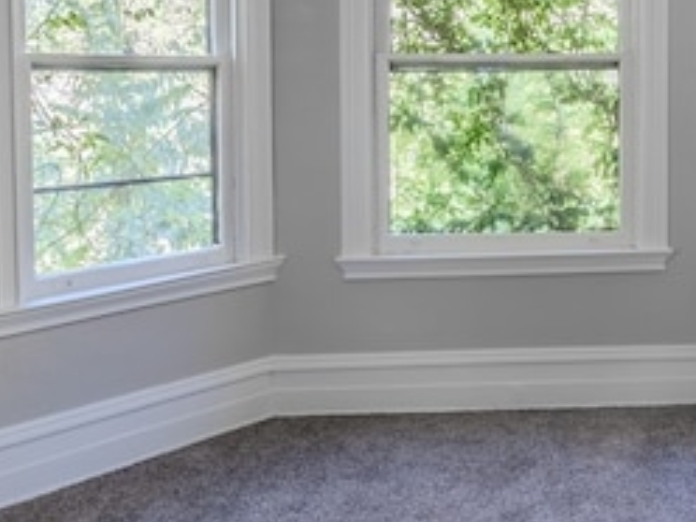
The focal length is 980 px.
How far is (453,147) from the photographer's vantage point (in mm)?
3821

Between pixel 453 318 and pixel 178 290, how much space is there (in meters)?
1.04

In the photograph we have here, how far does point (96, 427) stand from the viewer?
3.55 meters

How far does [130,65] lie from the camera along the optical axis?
348 cm

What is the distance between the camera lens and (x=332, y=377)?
3.96 m

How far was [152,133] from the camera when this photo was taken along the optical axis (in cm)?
358

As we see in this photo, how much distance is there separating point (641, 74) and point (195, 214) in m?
1.76

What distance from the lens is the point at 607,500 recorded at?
9.99 feet

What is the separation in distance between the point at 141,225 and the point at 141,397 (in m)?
0.59

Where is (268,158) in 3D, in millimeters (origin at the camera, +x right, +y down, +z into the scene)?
(-290, -391, 3772)

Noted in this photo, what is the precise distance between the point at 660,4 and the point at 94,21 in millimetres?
2037

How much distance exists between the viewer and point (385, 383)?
13.0ft

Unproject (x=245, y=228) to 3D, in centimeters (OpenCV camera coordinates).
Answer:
(-37, -13, 380)

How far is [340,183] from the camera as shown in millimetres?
3815

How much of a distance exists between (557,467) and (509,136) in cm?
127

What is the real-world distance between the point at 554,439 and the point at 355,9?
1746 mm

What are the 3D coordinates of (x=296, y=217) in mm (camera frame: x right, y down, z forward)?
(-188, -174, 3854)

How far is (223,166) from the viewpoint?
3742 millimetres
